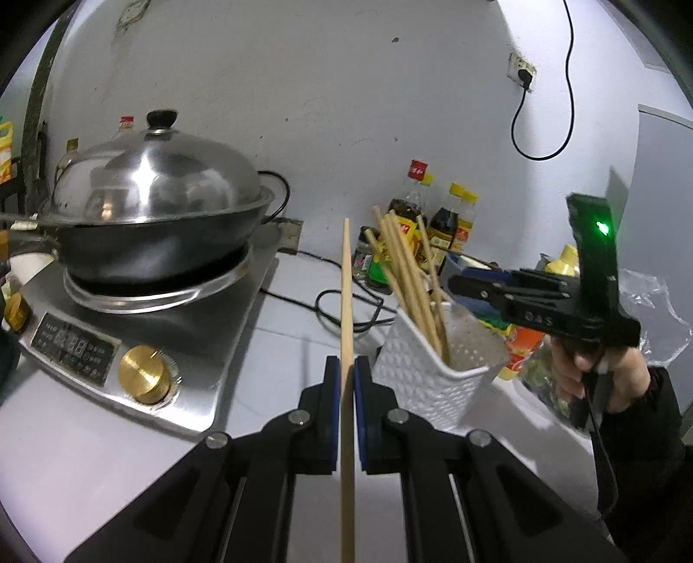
(1) Report the point-to-point distance between the surface at column 372, row 129 and the surface at column 445, row 289. (Unit: millimetres) Roughly is fine. Leave out the unit.
Solution: 356
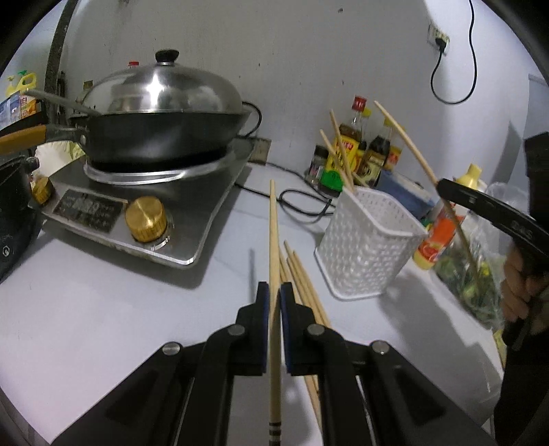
(2) Report the point-to-point distance between the surface at column 107, row 255 and the surface at column 113, row 124. (Unit: millimetres) Roughly is fine. Leave out the unit.
Solution: 169
